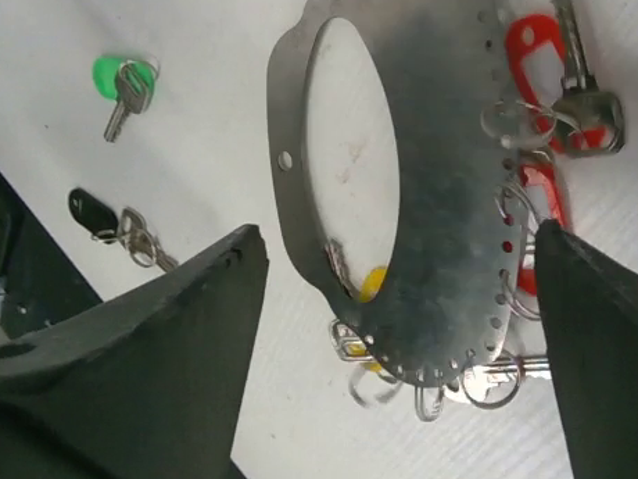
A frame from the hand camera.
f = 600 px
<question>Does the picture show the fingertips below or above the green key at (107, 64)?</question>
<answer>In the picture, the fingertips are below the green key at (107, 64).</answer>
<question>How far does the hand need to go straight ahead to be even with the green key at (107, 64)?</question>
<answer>About 15.7 centimeters.</answer>
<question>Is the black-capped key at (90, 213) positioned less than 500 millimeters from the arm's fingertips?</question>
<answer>yes</answer>
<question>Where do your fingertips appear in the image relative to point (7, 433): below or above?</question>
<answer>The fingertips appear above point (7, 433) in the image.</answer>
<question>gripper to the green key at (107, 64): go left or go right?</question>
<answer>The green key at (107, 64)? left.</answer>
